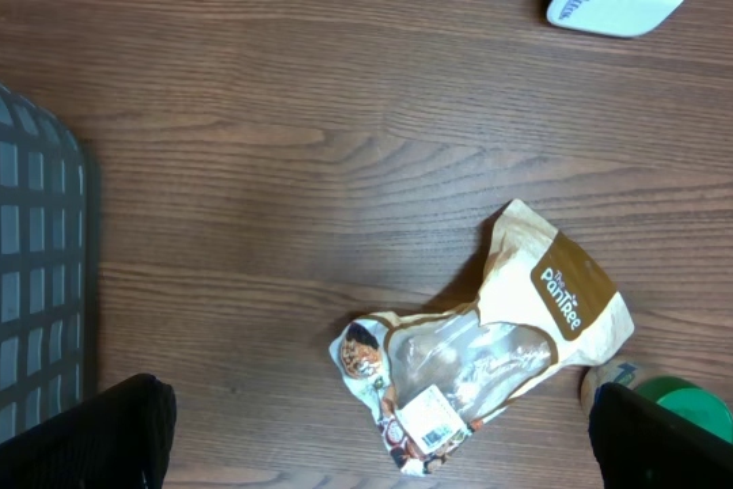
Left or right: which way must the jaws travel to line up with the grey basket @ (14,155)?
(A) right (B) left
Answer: (B)
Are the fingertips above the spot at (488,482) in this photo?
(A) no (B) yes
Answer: (B)
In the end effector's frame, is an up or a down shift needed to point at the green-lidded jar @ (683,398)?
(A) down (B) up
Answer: (A)
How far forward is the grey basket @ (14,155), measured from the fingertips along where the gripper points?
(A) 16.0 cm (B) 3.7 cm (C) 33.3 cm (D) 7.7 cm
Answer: (A)
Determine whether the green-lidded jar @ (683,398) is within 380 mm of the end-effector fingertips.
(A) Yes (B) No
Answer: (A)
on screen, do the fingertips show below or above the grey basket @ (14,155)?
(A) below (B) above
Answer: (A)
